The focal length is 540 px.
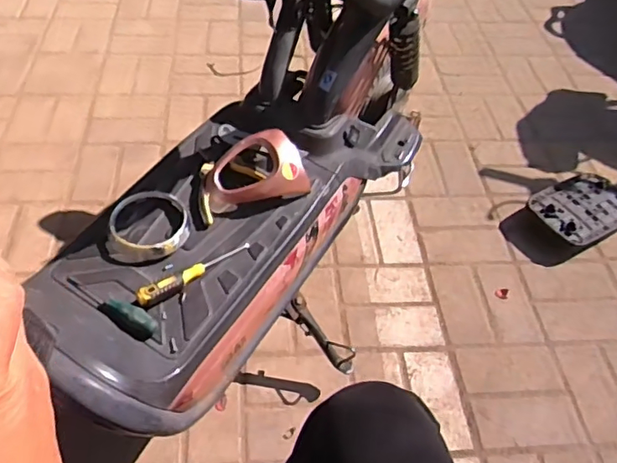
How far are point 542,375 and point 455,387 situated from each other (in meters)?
0.16

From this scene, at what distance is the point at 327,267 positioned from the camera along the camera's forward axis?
113.9 centimetres

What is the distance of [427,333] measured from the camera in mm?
1034

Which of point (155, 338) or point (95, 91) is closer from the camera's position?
point (155, 338)

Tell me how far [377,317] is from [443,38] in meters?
1.00

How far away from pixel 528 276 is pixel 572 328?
0.451ft

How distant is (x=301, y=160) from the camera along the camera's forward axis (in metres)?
0.78

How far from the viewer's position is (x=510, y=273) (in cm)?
113.3

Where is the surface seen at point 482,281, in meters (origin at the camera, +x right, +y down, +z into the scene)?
(0.351, 0.101, 1.115)

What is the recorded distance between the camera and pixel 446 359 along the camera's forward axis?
101.6 cm

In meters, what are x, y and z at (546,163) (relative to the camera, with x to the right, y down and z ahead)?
(0.575, -0.166, 1.340)

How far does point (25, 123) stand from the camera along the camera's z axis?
1328 mm

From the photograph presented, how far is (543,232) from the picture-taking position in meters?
1.14

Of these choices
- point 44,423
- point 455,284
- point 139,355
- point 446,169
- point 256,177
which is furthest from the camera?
point 446,169

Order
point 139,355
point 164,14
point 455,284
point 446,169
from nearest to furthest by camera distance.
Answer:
point 139,355
point 455,284
point 446,169
point 164,14

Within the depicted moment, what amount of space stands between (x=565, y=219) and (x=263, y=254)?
73.5cm

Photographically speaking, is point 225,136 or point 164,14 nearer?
point 225,136

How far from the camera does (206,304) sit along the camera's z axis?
694mm

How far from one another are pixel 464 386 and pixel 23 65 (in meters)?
1.38

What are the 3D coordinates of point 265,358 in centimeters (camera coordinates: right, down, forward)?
(-8.1, 23.7, 101.1)

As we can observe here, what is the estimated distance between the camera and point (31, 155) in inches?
49.42

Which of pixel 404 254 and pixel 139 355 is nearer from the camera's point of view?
pixel 139 355

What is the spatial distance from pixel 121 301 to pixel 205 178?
0.22 meters
